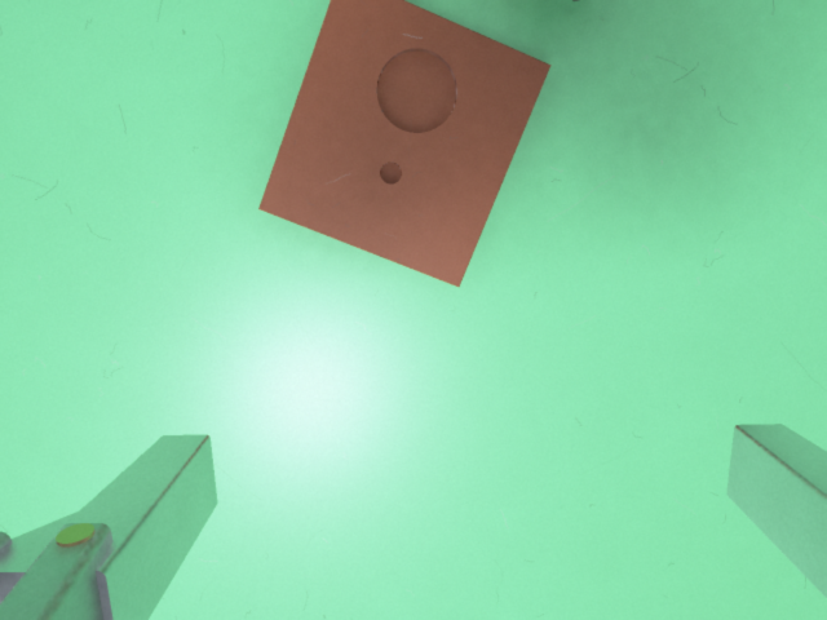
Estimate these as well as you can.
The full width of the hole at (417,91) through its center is 3.0 centimetres.
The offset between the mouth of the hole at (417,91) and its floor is 0.5 centimetres.
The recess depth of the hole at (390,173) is 0.4 centimetres.
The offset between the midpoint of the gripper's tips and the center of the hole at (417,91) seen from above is 9.1 centimetres.
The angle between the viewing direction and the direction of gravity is 11°.
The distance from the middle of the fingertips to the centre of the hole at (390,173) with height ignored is 6.3 centimetres.
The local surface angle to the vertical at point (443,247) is 90°.
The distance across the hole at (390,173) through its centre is 0.8 centimetres.
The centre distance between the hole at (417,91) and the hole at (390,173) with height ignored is 3.1 centimetres.
